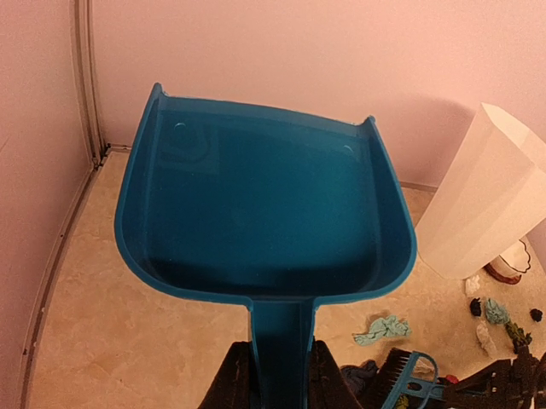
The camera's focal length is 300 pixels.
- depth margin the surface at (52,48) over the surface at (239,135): 7.0 in
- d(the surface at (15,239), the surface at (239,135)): 14.9 in
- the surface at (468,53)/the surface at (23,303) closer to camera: the surface at (23,303)
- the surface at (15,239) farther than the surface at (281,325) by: 8.4 in
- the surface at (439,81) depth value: 19.6 in
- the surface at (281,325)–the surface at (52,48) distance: 19.1 in
